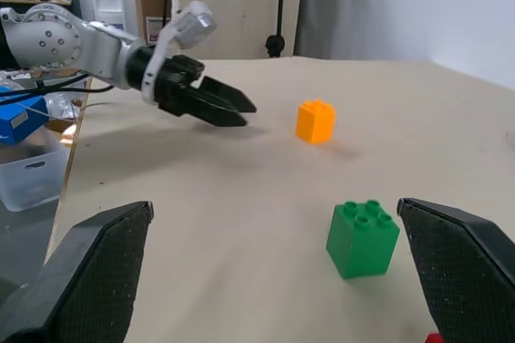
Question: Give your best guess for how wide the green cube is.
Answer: Approximately 1.9 inches

